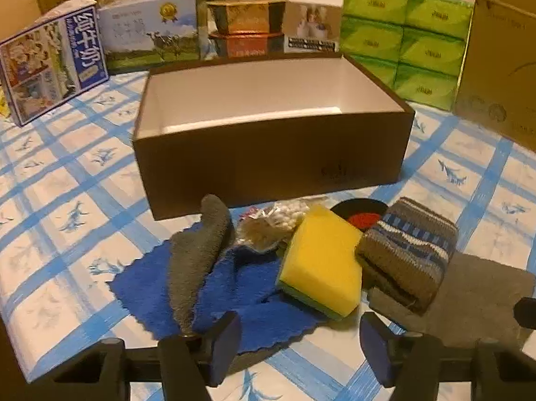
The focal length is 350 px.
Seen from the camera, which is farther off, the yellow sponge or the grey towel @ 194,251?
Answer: The more distant is the grey towel.
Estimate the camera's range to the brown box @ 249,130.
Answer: I'd say 37.0 cm.
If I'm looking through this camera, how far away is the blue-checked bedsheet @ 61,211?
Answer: I'd estimate 42.5 cm.
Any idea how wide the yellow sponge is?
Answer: About 7.4 cm.
